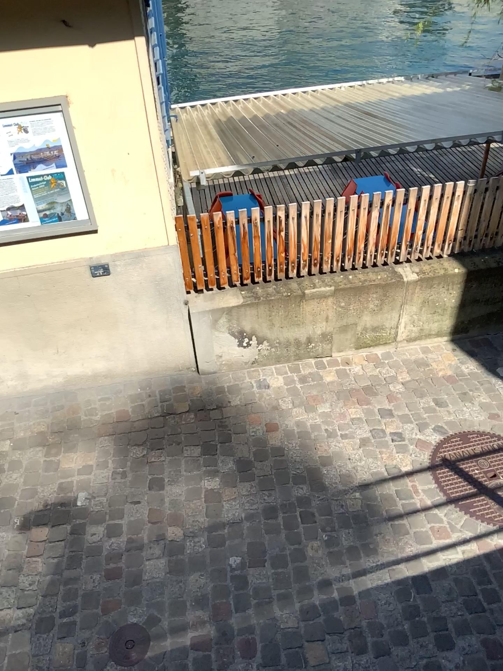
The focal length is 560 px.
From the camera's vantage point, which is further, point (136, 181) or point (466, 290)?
point (466, 290)

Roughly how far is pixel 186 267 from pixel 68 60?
1.31 meters

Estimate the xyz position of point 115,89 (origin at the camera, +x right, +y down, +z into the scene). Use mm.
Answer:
(-703, -1251, 2854)

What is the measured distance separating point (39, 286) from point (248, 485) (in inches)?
68.7

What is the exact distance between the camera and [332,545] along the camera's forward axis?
299 cm

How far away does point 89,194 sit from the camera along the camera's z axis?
3127 millimetres

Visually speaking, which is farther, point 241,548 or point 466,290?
point 466,290

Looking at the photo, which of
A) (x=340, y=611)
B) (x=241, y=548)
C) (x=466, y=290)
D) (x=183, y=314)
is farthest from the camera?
(x=466, y=290)

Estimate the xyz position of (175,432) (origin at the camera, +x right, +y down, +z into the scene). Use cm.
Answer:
(-51, 65, 366)

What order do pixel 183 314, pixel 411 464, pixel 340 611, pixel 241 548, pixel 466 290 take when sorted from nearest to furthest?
pixel 340 611
pixel 241 548
pixel 411 464
pixel 183 314
pixel 466 290

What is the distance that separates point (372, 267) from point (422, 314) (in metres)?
0.60

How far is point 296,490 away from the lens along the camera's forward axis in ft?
10.8

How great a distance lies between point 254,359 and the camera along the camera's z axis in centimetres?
407

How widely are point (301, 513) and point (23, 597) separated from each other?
149 centimetres

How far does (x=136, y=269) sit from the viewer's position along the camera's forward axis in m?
3.47

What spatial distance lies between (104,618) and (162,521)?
0.58m

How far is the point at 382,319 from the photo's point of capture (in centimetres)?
411

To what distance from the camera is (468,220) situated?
12.7 feet

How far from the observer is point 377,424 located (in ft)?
12.2

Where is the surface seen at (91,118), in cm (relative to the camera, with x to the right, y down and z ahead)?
(-84, -112, 290)

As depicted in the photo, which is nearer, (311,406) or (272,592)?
(272,592)

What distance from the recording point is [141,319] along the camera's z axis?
370 cm

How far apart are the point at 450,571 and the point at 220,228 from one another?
2.31 metres
